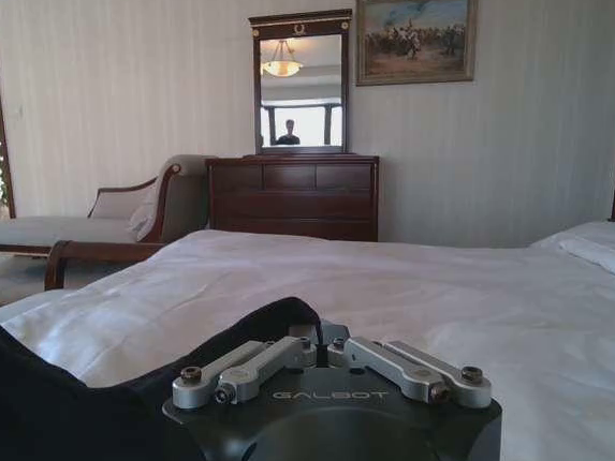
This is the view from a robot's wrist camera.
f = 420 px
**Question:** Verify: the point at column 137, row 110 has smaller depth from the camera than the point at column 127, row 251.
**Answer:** no

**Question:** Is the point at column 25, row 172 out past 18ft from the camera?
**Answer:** no

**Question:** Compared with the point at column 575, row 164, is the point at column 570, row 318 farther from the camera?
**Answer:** no

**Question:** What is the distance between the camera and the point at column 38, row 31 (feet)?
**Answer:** 11.2ft

